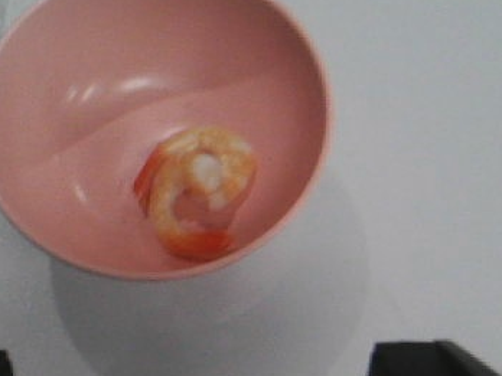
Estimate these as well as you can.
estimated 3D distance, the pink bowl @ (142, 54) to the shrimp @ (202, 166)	6.3 centimeters
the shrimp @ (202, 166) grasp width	4.6 centimeters
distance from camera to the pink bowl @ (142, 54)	31.5 centimeters
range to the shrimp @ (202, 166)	28.8 centimeters
